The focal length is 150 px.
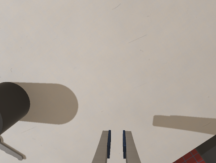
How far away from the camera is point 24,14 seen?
155 mm

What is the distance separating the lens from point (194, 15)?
145 millimetres

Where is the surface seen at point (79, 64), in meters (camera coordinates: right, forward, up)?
(-0.029, 0.164, 0.018)

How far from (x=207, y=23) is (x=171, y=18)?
0.04 meters

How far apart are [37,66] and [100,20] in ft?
0.27

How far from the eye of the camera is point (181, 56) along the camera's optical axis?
155mm

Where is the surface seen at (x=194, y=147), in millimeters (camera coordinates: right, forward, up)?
(101, 178, -77)

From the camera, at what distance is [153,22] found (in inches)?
5.87

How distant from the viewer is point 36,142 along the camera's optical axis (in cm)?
18.9

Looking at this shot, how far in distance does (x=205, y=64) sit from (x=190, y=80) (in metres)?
0.02

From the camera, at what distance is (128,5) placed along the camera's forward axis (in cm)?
14.7

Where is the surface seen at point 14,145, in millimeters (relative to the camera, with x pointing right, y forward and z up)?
(-111, 192, -76)

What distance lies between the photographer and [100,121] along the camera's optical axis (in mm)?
178

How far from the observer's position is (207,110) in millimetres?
167

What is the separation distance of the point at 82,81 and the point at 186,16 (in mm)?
123

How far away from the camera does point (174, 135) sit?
0.18 meters
